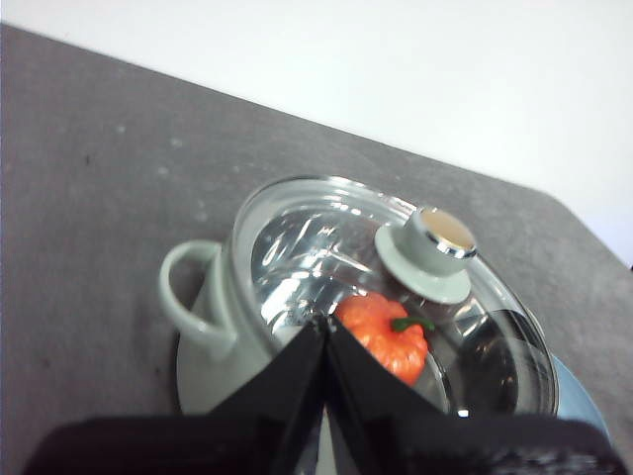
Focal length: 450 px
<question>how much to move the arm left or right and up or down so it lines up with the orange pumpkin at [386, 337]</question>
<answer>right: 4.4 cm, then down: 10.7 cm</answer>
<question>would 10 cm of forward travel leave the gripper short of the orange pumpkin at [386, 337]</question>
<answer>yes</answer>
